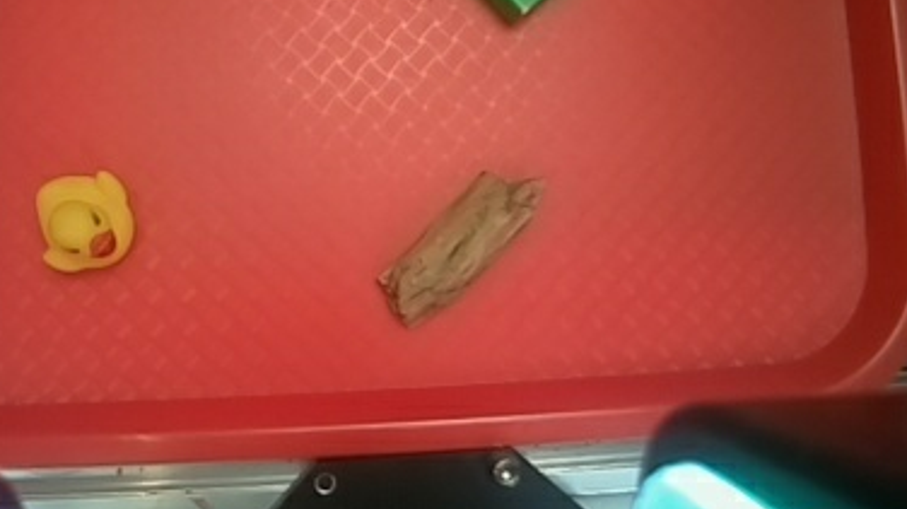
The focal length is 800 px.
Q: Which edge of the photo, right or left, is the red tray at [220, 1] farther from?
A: right
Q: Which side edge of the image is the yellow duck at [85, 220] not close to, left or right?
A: right
